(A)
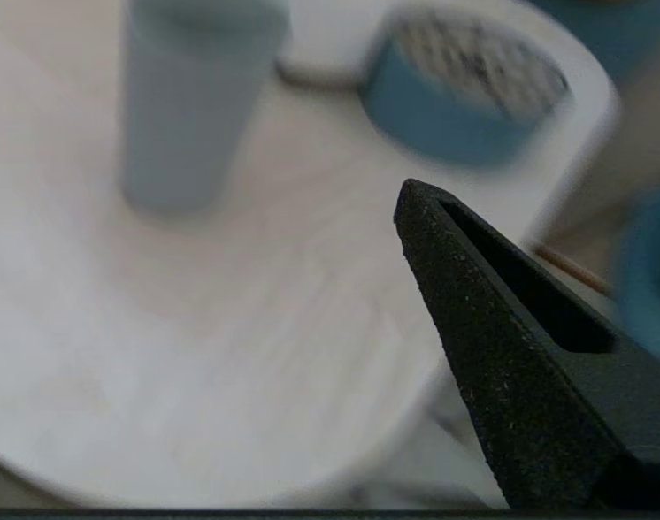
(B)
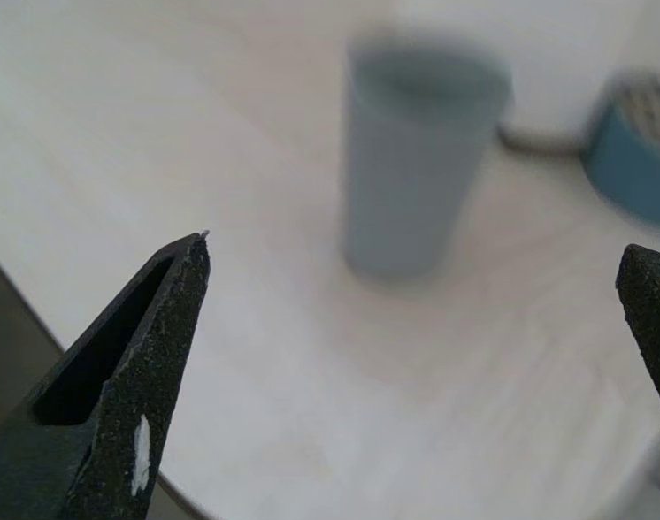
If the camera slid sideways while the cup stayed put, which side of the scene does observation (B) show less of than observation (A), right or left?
right
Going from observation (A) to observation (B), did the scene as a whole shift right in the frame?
yes
